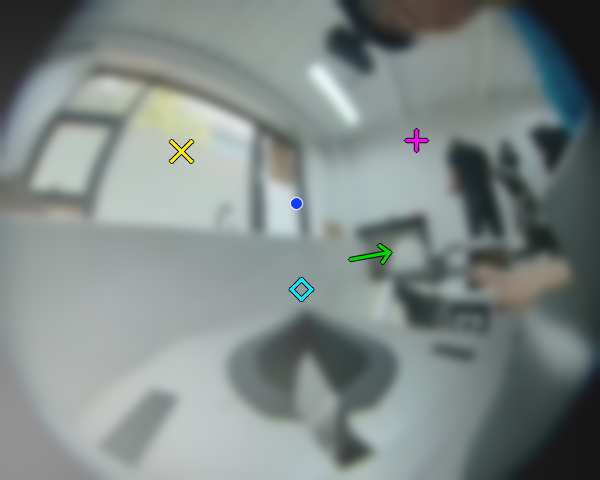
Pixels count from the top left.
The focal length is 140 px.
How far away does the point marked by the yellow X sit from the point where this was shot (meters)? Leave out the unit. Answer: 1.07
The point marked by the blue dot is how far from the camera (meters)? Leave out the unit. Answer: 2.22
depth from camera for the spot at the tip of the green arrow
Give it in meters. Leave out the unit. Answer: 2.08
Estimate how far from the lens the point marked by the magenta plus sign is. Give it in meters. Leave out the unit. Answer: 1.75
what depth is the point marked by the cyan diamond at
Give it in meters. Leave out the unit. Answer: 0.35
